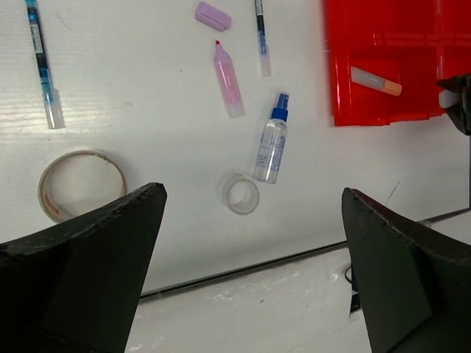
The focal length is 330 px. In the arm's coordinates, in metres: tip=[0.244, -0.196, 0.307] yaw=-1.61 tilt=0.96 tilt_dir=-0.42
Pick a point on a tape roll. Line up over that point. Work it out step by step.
Tape roll: at (67, 196)
Going straight down, the gripper lands at: (150, 163)
Gap right in the image ≈ -0.092 m
Gap up in the image ≈ -0.036 m
Image right, in the arm's axes = (cos(yaw), sin(yaw)) = (cos(-1.61), sin(-1.61)) = (-0.039, -0.999)
Image up, in the arm's axes = (-sin(yaw), cos(yaw)) = (0.999, -0.039)
Move = gap right * image right + gap up * image up = -0.092 * (-0.039, -0.999) + (-0.036) * (0.999, -0.039) = (-0.032, 0.093) m
Goal = tip + move = (0.244, -0.196) + (-0.032, 0.093) = (0.212, -0.103) m
Length of the move = sqrt((-0.032)^2 + 0.093^2) = 0.098 m
Lined up before the move (within 0.02 m)? 0.098 >= 0.02, so no
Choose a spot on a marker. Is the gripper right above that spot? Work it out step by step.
Marker: at (53, 114)
Going straight down, the gripper lands at: (150, 163)
Gap right in the image ≈ -0.104 m
Gap up in the image ≈ 0.057 m
Image right, in the arm's axes = (cos(yaw), sin(yaw)) = (cos(-1.61), sin(-1.61)) = (-0.039, -0.999)
Image up, in the arm's axes = (-sin(yaw), cos(yaw)) = (0.999, -0.039)
Move = gap right * image right + gap up * image up = -0.104 * (-0.039, -0.999) + 0.057 * (0.999, -0.039) = (0.061, 0.102) m
Goal = tip + move = (0.244, -0.196) + (0.061, 0.102) = (0.305, -0.094) m
Length of the move = sqrt(0.061^2 + 0.102^2) = 0.119 m
Lined up (within 0.02 m)? 0.119 >= 0.02, so no
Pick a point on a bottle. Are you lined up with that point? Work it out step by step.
Bottle: at (275, 133)
Going straight down, the gripper lands at: (150, 163)
Gap right in the image ≈ 0.165 m
Gap up in the image ≈ 0.041 m
Image right, in the arm's axes = (cos(yaw), sin(yaw)) = (cos(-1.61), sin(-1.61)) = (-0.039, -0.999)
Image up, in the arm's axes = (-sin(yaw), cos(yaw)) = (0.999, -0.039)
Move = gap right * image right + gap up * image up = 0.165 * (-0.039, -0.999) + 0.041 * (0.999, -0.039) = (0.035, -0.166) m
Goal = tip + move = (0.244, -0.196) + (0.035, -0.166) = (0.279, -0.362) m
Length of the move = sqrt(0.035^2 + (-0.166)^2) = 0.170 m
Lined up (within 0.02 m)? 0.170 >= 0.02, so no
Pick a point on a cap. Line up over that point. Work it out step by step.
Cap: at (280, 113)
Going straight down, the gripper lands at: (150, 163)
Gap right in the image ≈ 0.170 m
Gap up in the image ≈ 0.071 m
Image right, in the arm's axes = (cos(yaw), sin(yaw)) = (cos(-1.61), sin(-1.61)) = (-0.039, -0.999)
Image up, in the arm's axes = (-sin(yaw), cos(yaw)) = (0.999, -0.039)
Move = gap right * image right + gap up * image up = 0.170 * (-0.039, -0.999) + 0.071 * (0.999, -0.039) = (0.064, -0.173) m
Goal = tip + move = (0.244, -0.196) + (0.064, -0.173) = (0.308, -0.369) m
Length of the move = sqrt(0.064^2 + (-0.173)^2) = 0.184 m
Lined up before the move (within 0.02 m)? 0.184 >= 0.02, so no
